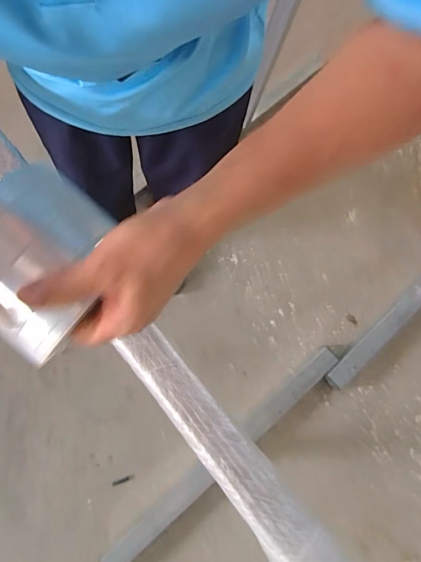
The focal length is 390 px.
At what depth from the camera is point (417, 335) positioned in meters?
1.206

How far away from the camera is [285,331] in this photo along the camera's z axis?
1.184 meters

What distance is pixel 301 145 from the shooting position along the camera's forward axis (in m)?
0.243

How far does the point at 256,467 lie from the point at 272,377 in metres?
0.788

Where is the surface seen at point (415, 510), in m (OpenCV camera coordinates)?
(0.470, 0.539, 1.097)

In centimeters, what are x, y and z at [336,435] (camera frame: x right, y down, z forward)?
(30.4, 38.7, 112.3)

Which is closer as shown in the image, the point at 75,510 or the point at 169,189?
the point at 169,189

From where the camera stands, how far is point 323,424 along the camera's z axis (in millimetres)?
1132

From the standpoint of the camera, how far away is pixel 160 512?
1000mm

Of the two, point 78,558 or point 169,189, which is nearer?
point 169,189

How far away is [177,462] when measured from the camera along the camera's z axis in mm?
1031

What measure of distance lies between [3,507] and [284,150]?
1.133m

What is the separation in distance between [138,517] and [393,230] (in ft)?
3.548

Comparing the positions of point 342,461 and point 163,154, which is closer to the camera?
point 163,154

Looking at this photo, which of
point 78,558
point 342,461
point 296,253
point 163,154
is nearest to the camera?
point 163,154

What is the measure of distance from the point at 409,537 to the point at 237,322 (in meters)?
0.621

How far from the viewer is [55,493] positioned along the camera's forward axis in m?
0.994

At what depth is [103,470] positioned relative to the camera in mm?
1026

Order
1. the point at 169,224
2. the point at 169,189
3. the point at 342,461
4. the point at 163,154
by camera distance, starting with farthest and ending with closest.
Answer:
1. the point at 342,461
2. the point at 169,189
3. the point at 163,154
4. the point at 169,224

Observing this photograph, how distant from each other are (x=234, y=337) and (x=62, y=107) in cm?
83.2

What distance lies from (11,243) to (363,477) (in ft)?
3.639

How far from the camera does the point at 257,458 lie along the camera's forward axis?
0.364 metres

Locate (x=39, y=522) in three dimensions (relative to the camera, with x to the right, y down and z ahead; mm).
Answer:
(-436, 595, 974)
